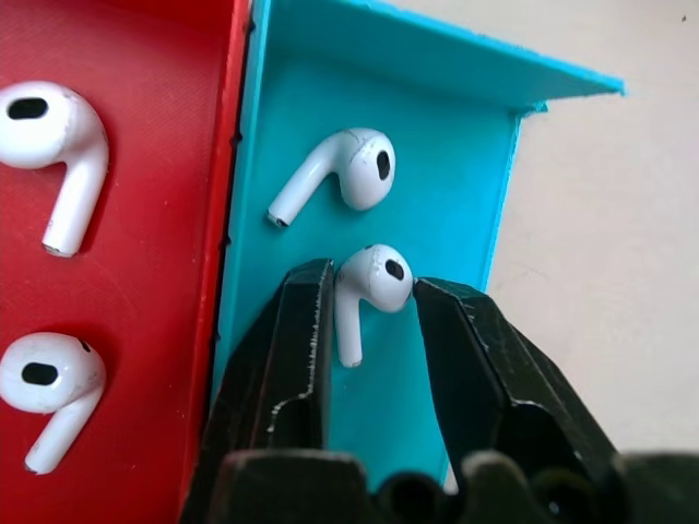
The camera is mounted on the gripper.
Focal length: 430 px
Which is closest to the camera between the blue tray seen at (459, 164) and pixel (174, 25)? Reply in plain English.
Closer: pixel (174, 25)

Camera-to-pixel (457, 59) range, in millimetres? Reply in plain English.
Maybe 80 millimetres.

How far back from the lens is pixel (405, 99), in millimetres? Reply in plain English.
Looks like 104 millimetres.

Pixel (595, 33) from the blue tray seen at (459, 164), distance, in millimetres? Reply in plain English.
Estimated: 53 millimetres.

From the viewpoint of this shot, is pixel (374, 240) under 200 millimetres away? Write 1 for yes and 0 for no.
1

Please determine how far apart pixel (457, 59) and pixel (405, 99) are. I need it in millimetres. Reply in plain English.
Roughly 25 millimetres in a straight line.

